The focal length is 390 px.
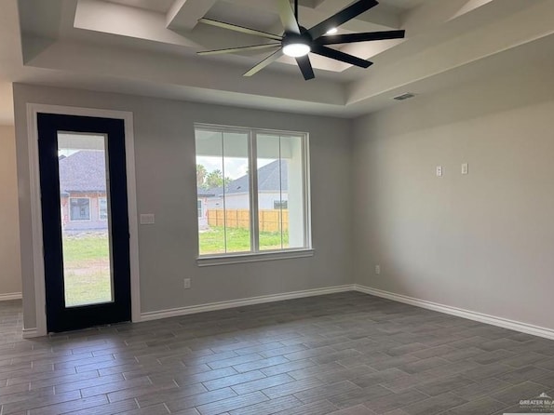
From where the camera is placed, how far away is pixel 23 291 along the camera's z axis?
394 centimetres

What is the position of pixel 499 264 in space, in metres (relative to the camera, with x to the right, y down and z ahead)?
(2.30, 0.59, 4.01)

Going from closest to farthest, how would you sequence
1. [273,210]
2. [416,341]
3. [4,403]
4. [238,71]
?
[4,403], [416,341], [238,71], [273,210]

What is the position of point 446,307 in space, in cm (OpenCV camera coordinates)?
(199, 118, 456)

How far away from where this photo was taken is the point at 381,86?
178 inches

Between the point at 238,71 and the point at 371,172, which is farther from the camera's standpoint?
the point at 371,172

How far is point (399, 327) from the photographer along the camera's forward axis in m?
4.07

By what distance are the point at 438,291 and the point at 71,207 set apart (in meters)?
4.31

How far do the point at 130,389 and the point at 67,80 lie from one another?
298 centimetres

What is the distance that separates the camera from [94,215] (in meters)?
4.26

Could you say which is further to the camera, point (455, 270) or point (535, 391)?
point (455, 270)

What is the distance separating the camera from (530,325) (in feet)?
12.3

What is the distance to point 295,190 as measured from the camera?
5654 mm

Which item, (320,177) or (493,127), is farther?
(320,177)

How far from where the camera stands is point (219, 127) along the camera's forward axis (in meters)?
4.96

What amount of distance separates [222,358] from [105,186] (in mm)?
2334

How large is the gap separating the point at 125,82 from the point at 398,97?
3124 millimetres

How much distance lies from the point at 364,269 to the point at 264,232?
5.37ft

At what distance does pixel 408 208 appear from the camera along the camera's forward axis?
505 centimetres

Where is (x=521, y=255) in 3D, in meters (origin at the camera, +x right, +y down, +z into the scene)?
(2.40, 0.47, 3.81)

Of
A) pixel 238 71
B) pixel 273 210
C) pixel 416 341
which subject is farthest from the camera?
pixel 273 210

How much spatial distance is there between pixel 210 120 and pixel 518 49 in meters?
3.28

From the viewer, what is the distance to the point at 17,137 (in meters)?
3.88
